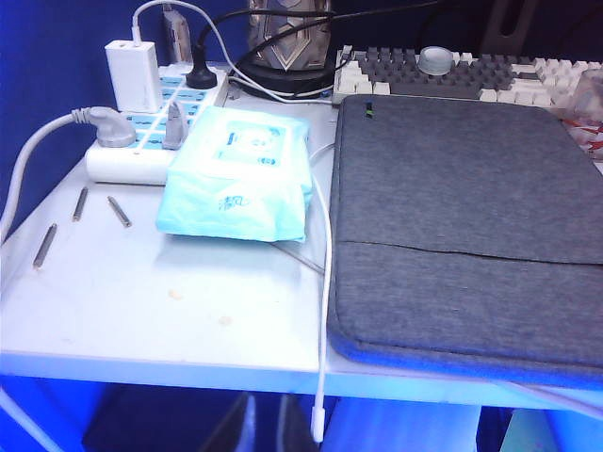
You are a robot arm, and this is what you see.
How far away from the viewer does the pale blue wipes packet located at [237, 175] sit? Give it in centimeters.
34.8 cm.
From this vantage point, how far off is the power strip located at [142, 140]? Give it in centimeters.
42.6 cm.
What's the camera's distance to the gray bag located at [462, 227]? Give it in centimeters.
36.2 cm.
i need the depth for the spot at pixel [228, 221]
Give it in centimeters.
32.5 cm.
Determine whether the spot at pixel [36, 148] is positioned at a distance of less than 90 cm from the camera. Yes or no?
Yes.
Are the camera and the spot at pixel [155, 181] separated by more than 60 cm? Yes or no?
No.
